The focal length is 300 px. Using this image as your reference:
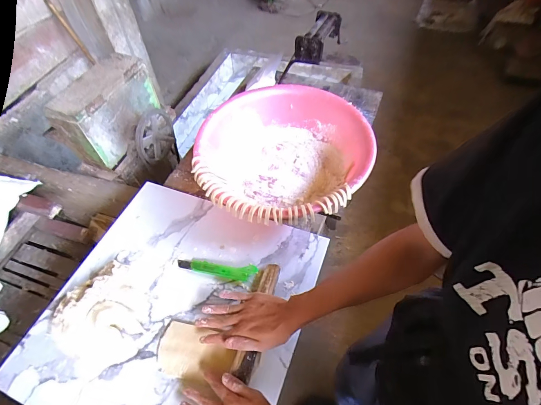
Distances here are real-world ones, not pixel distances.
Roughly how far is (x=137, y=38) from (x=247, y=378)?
1.91m

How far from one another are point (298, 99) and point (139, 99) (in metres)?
0.63

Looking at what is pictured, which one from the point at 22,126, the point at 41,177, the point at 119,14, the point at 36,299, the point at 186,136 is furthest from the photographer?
the point at 186,136

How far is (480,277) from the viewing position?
286 mm

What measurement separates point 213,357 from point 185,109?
5.754 feet

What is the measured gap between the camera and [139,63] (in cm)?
104.9

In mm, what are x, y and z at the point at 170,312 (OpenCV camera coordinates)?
(-199, 219, 603)

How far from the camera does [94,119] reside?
3.090 ft

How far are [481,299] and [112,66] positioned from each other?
3.865 feet

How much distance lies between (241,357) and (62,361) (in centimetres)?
33.9

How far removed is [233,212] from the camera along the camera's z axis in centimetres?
62.2

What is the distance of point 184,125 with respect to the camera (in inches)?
79.72

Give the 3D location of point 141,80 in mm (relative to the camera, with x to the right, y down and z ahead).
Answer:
(-462, -439, 1086)

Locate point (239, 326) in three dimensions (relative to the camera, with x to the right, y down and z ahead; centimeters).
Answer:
(-5.4, 21.8, 53.1)

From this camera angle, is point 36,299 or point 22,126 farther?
point 22,126

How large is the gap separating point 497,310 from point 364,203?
61.73 inches

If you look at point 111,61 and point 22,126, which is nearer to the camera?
point 111,61

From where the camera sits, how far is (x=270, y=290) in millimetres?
594

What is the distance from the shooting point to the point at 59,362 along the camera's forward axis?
55.7 cm

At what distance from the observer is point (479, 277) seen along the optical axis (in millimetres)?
288

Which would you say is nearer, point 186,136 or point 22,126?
point 22,126

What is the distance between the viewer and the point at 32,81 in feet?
4.94

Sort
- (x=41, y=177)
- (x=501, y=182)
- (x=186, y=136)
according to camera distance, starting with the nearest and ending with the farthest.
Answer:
1. (x=501, y=182)
2. (x=41, y=177)
3. (x=186, y=136)
